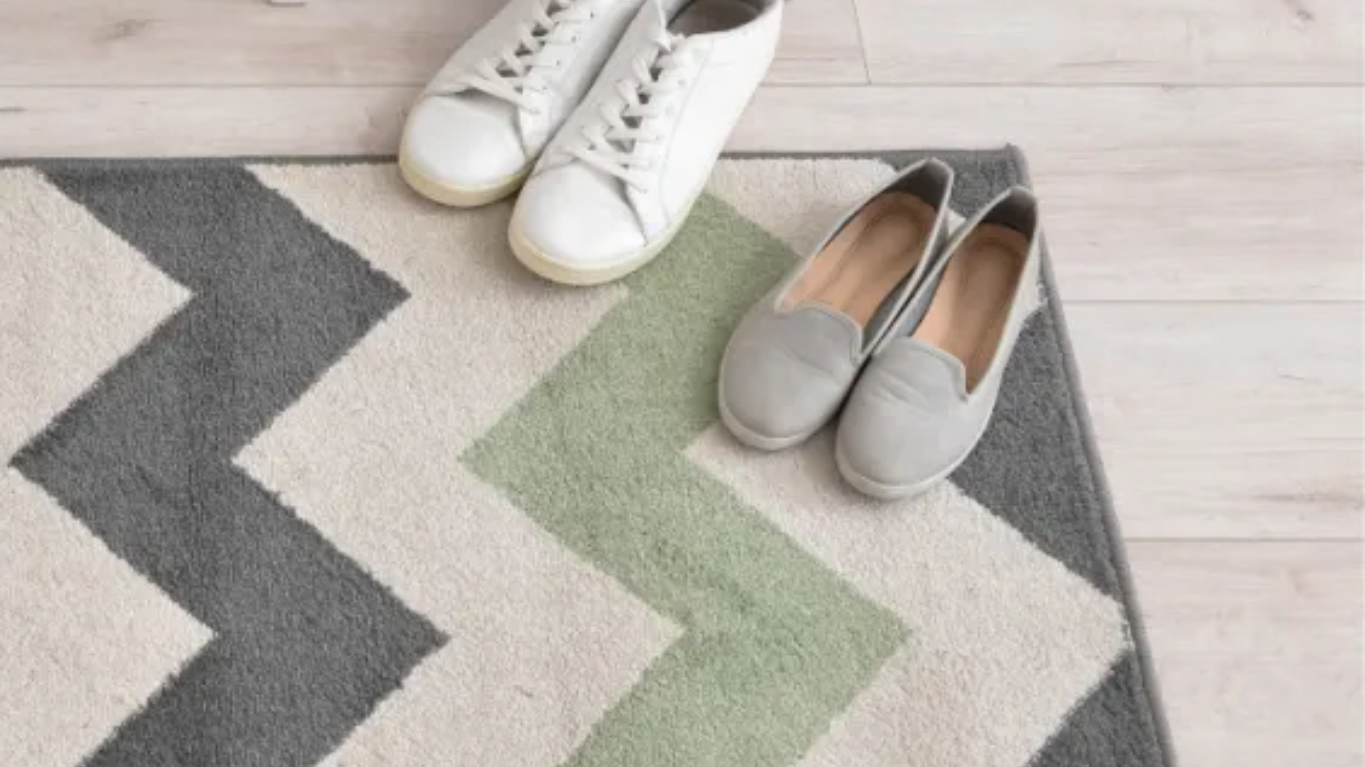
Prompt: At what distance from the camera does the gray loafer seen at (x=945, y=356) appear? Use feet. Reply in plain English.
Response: The depth is 6.6ft.

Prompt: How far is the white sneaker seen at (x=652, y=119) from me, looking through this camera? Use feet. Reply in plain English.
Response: I'd estimate 6.8ft.

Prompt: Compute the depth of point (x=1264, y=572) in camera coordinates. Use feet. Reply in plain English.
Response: About 6.6ft.

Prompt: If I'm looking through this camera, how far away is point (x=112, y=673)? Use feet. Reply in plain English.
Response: The camera is 6.4ft from point (x=112, y=673).

